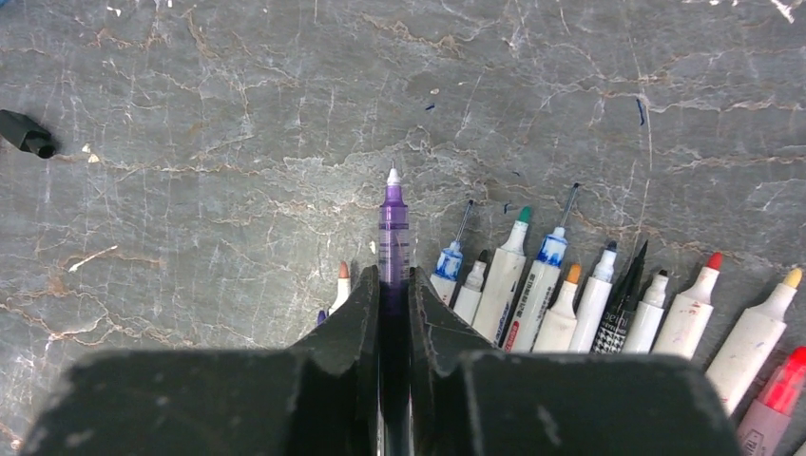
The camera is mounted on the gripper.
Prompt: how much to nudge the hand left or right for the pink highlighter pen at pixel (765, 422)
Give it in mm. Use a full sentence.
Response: The lateral offset of the pink highlighter pen at pixel (765, 422) from the gripper fingertips is 135 mm right.

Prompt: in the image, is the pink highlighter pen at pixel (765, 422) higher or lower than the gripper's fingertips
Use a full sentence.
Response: The pink highlighter pen at pixel (765, 422) is lower in the image.

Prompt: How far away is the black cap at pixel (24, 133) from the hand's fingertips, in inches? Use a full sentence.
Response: The distance separating the black cap at pixel (24, 133) from the fingertips is 9 in.

